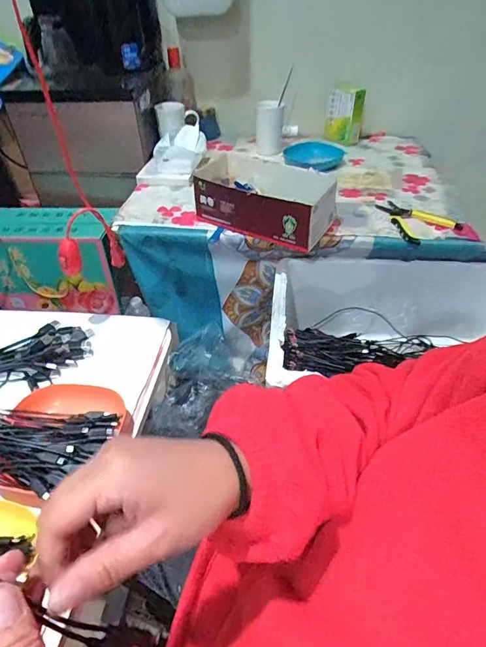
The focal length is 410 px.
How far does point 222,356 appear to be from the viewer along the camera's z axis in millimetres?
935

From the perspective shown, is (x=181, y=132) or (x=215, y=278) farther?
(x=181, y=132)

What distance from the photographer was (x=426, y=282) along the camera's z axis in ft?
2.824

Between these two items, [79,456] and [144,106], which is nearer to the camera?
[79,456]

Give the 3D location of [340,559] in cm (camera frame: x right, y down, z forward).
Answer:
(6.5, 15.9, 27.8)

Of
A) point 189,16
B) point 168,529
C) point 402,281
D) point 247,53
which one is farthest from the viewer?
point 247,53

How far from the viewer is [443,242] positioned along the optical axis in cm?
77.9

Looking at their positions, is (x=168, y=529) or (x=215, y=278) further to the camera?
(x=215, y=278)

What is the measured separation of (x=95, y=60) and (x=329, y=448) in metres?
1.100

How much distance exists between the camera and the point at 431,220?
81.5 cm

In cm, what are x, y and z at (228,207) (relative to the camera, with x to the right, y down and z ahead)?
(-2.6, -21.7, 77.2)

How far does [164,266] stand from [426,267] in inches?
21.09

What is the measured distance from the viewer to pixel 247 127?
1274 mm

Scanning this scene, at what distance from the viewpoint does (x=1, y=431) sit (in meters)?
0.449

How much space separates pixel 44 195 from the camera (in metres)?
1.095

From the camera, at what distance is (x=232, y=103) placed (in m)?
1.201

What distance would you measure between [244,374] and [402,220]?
542mm

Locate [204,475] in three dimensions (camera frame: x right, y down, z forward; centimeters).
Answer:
(-2.3, 8.9, 24.3)

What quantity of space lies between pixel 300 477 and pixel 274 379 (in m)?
0.390

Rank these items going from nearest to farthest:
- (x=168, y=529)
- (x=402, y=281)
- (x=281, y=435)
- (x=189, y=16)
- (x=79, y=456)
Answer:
1. (x=168, y=529)
2. (x=281, y=435)
3. (x=79, y=456)
4. (x=402, y=281)
5. (x=189, y=16)

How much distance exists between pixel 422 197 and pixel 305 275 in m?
0.312

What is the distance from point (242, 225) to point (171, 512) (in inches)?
24.86

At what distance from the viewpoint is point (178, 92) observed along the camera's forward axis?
1.102 metres
